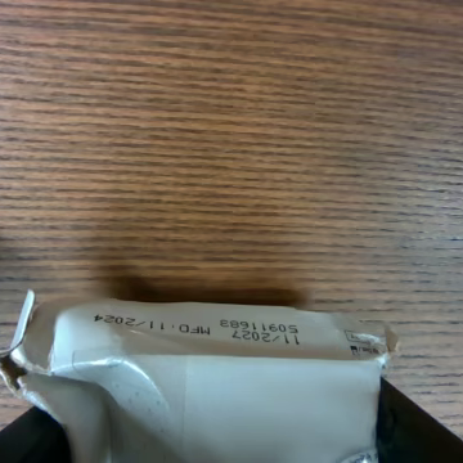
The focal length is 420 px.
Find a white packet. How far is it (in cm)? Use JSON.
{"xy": [185, 381], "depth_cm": 7.3}
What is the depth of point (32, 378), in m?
0.072
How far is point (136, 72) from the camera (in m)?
0.092
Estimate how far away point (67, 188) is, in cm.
9.5
